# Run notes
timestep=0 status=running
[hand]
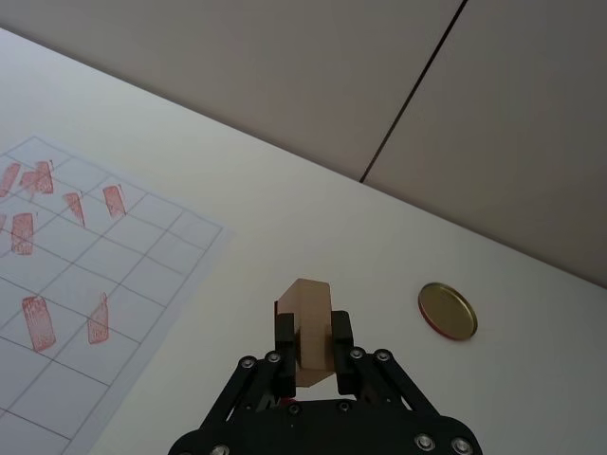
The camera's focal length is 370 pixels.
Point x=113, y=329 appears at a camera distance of 26.1 cm.
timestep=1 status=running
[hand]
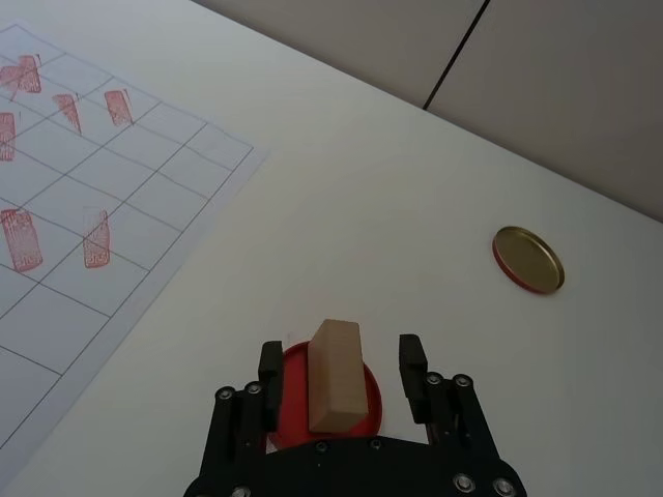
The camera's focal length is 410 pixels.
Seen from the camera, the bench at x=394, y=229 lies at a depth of 31.2 cm.
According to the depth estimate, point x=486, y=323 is 29.5 cm from the camera.
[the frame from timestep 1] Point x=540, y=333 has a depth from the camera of 30.9 cm.
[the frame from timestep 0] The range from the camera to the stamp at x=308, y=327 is 16.5 cm.
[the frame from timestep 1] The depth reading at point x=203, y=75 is 33.8 cm.
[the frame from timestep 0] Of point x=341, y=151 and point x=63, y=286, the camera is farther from point x=341, y=151.
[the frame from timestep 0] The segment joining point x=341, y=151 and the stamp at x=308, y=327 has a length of 36.4 cm.
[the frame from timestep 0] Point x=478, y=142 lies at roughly 46.1 cm from the camera.
